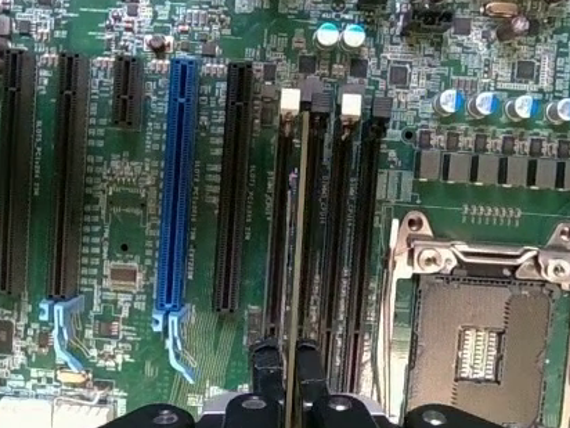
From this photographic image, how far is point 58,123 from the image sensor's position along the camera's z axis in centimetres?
19.0

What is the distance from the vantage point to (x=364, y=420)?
107 mm

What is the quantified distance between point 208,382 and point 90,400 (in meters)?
0.046

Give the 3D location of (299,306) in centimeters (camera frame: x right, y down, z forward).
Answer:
(0.5, 3.4, 20.2)

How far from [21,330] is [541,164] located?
0.203 metres

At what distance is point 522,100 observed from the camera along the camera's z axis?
0.199 meters

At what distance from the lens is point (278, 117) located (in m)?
0.202

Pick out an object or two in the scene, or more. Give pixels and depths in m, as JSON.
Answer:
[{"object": "green motherboard", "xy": [118, 187], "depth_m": 0.201}]

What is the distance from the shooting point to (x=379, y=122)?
0.191m

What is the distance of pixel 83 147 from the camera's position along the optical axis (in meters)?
0.197

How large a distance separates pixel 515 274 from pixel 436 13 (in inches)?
3.91

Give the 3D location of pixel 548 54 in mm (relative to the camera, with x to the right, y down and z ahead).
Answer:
(96, -59, 206)

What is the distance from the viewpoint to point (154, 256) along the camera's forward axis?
0.668 feet

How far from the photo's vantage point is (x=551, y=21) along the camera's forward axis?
20.5 cm

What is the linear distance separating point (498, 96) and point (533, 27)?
28 millimetres

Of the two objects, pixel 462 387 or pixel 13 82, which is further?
pixel 462 387
